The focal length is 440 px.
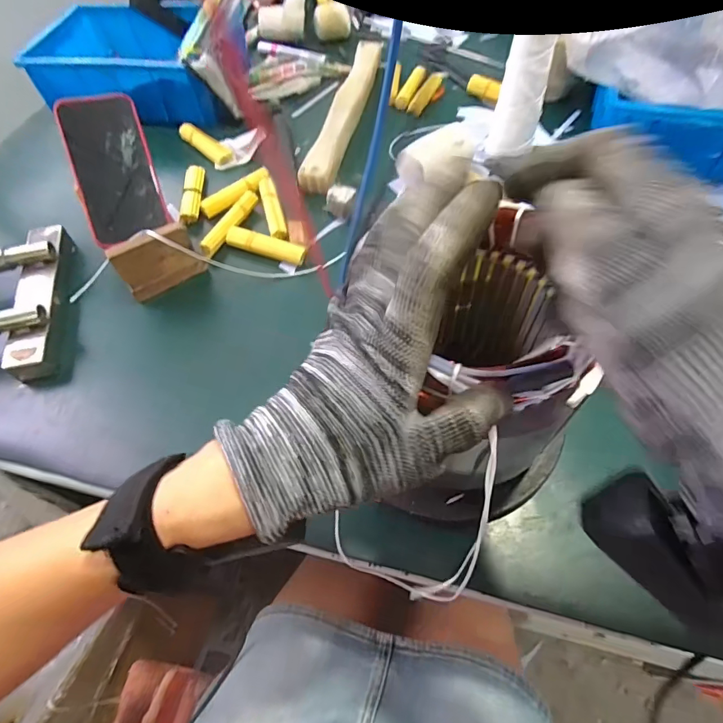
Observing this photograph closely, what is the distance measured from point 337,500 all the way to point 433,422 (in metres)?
0.05

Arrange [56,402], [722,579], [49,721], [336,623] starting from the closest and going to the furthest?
[722,579] < [56,402] < [336,623] < [49,721]

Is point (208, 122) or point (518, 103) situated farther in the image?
point (208, 122)

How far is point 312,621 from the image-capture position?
1.574 ft

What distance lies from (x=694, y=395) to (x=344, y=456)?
116 mm

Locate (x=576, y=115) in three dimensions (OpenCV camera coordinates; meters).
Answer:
(0.295, -0.337, 0.607)

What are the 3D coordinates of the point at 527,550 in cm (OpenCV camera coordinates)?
(12.7, 14.4, 33.7)

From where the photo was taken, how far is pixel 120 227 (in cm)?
48.5

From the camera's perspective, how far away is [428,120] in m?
0.64

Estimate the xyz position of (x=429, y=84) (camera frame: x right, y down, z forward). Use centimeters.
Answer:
(10.0, -40.7, 65.0)

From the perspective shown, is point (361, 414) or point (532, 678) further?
point (532, 678)

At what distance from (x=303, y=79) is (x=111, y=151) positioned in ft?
1.13

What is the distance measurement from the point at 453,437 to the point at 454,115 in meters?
0.60

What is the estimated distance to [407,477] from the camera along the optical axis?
181 mm

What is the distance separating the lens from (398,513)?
356 millimetres

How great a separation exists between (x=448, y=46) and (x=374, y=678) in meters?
0.91

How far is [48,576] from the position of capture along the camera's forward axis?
7.52 inches

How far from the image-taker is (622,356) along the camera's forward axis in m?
0.14

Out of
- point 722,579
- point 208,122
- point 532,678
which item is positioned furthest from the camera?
point 532,678

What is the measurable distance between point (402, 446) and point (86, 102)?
52.8cm

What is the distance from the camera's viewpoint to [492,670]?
438 millimetres

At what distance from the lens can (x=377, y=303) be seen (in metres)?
0.19
